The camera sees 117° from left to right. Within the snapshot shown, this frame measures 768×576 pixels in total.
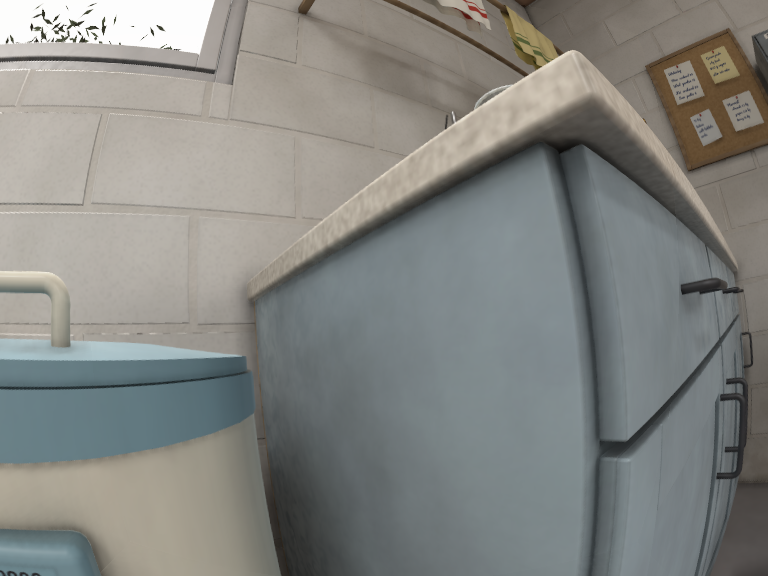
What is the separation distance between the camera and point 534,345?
17.4cm

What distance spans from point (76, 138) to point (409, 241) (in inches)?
25.41

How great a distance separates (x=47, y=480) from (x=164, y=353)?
0.331ft

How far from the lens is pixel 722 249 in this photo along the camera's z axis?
1.665ft

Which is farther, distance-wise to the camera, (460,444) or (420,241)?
(420,241)

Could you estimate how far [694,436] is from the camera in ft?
0.752

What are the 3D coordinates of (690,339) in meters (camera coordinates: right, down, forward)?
(0.265, 0.044, 0.247)

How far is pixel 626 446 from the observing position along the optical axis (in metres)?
0.152

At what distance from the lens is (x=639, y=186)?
228mm

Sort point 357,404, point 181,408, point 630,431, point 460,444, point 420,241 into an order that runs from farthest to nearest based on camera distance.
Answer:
point 357,404, point 420,241, point 460,444, point 181,408, point 630,431

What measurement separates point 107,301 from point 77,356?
46.4 cm

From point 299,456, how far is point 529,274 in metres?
0.391

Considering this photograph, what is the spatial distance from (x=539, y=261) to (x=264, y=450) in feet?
1.896

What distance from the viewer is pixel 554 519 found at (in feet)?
0.501

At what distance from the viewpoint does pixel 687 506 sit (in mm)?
239

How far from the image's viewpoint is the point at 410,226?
0.847 feet

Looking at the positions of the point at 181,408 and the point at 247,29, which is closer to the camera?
the point at 181,408

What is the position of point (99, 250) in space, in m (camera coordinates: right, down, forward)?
(-0.461, -0.061, 0.485)

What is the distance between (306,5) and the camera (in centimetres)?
76.7

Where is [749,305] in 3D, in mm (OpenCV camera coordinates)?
(1365, 65, 928)

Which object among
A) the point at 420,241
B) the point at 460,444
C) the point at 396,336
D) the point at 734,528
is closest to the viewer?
the point at 460,444

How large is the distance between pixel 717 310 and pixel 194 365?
0.662 meters

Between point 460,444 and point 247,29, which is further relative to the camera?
point 247,29
